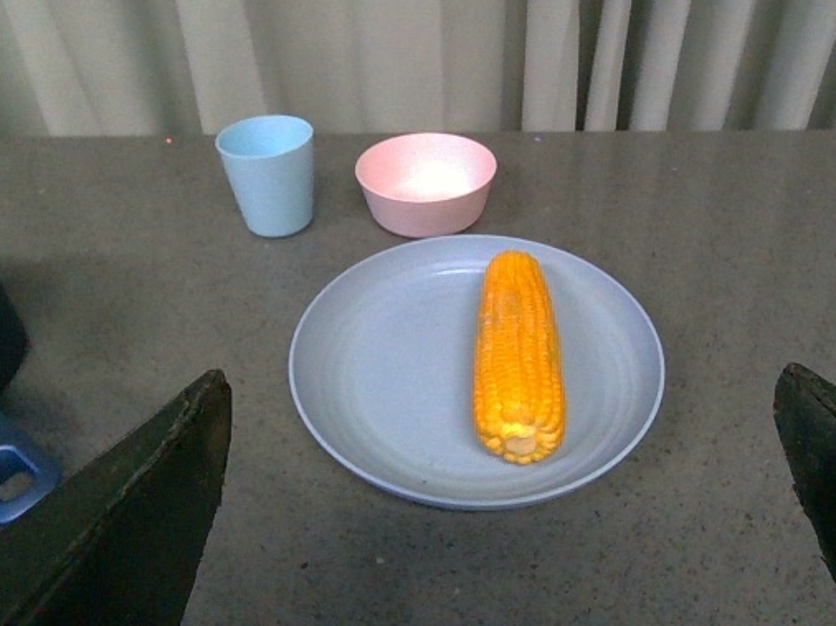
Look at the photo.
### When painting this scene from back to front, would the cup be painted after the corn?
No.

### Would someone who claims the cup lies left of the image centre be mistaken?
No.

### If the robot visits the cup first and then the corn, which way does it travel between them, right or left?
Right.

### Dragging both straight at the camera, does the corn reach it before the cup?
Yes.

